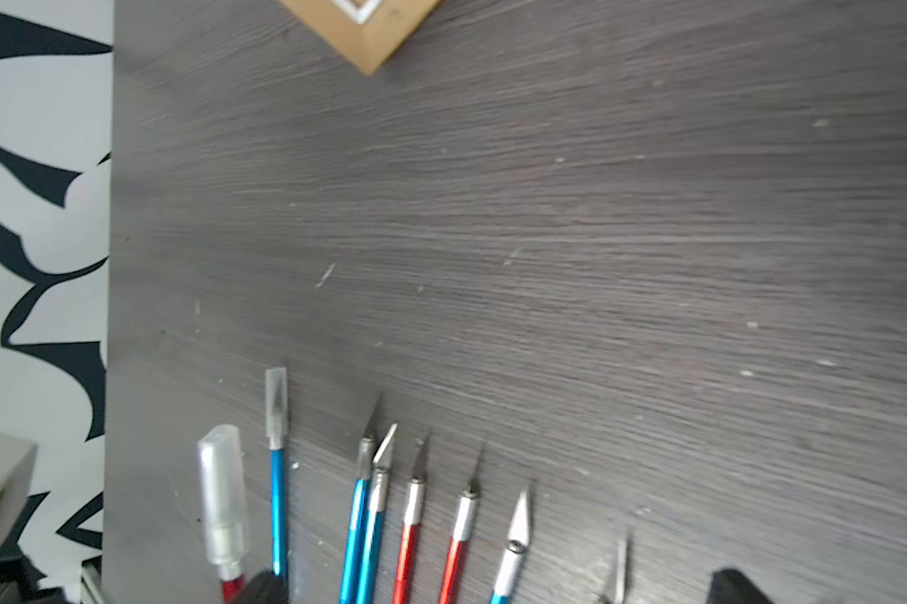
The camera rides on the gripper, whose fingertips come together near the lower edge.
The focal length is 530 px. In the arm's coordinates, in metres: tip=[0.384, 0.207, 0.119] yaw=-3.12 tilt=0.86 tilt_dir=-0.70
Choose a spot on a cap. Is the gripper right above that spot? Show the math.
Cap: pixel (275, 410)
Going straight down, the gripper lands at: (720, 475)
Gap right in the picture ≈ -0.273 m
Gap up in the picture ≈ -0.005 m (as if seen from straight overhead; perspective puts the point's pixel above the landing spot)
Picture right, in the arm's axes = (cos(yaw), sin(yaw)) = (cos(-3.12), sin(-3.12)) = (-1.000, -0.022)
Picture up, in the arm's axes = (-sin(yaw), cos(yaw)) = (0.022, -1.000)
Move = gap right × picture right + gap up × picture up = -0.273 × (-1.000, -0.022) + (-0.005) × (0.022, -1.000) = (0.273, 0.011) m
Goal = tip + move = (0.384, 0.207) + (0.273, 0.011) = (0.657, 0.218) m
Length of the move = √(0.273² + 0.011²) = 0.273 m
Lined up (within 0.02 m)? 0.273 ≥ 0.02, so no
